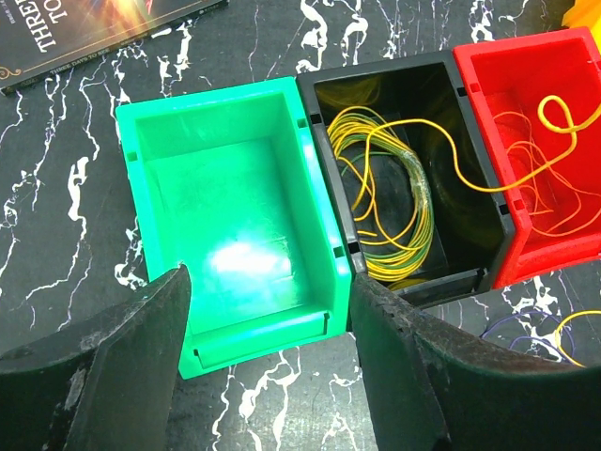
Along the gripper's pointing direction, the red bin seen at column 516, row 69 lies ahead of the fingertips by 24.0 cm.
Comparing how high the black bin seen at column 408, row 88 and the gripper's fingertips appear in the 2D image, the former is higher.
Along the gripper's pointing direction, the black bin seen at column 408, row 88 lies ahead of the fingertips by 20.9 cm.
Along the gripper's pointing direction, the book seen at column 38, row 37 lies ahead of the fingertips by 25.5 cm.
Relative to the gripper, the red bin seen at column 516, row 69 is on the right.
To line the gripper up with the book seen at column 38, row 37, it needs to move 19.3 cm to the left.
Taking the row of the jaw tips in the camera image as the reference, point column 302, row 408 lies below it.
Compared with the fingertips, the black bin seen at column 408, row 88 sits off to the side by 11.0 cm to the right.
